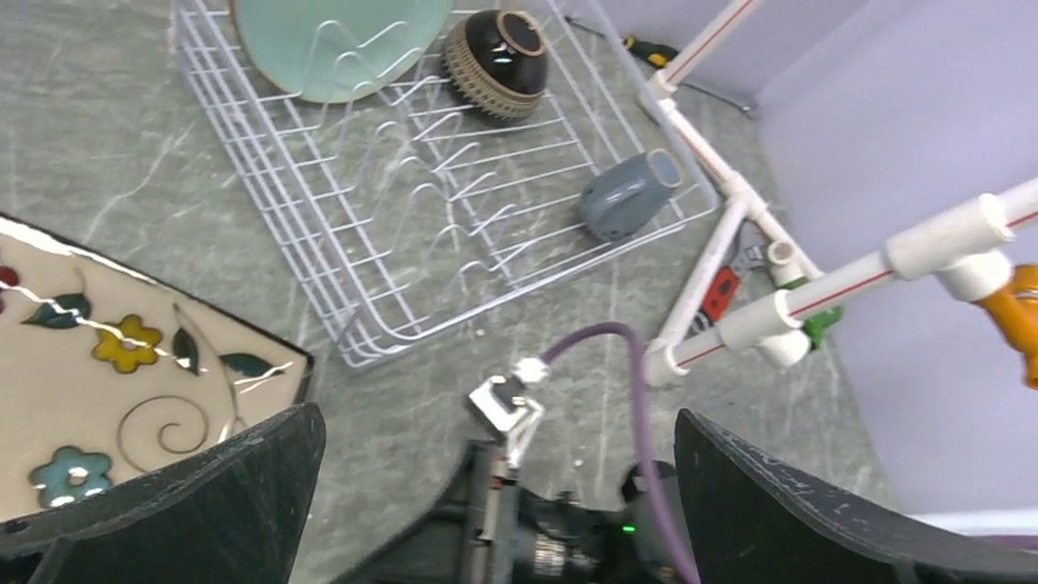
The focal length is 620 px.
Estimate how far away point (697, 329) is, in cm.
69.0
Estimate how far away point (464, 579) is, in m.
0.313
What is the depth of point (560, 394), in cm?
56.2
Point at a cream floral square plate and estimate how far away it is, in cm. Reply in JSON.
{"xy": [93, 377], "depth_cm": 34.1}
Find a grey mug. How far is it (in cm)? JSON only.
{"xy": [623, 199], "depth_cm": 57.8}
